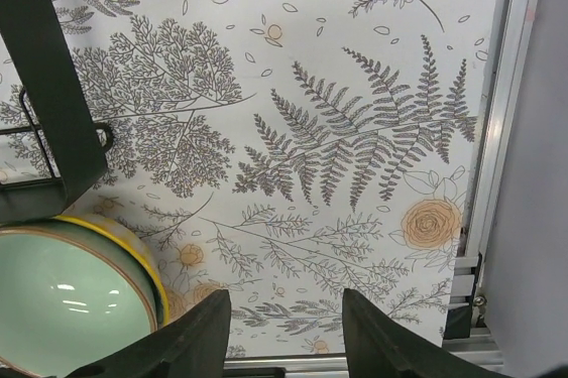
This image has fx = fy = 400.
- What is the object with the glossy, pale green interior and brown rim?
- A bowl
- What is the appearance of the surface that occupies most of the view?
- It is a white surface printed with dark fern and leaf sketches and a few orange-toned flowers.
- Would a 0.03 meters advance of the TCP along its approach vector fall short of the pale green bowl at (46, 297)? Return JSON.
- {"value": true}
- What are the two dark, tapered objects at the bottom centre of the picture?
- Gripper fingers
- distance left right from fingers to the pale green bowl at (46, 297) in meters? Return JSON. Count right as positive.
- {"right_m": -0.162}
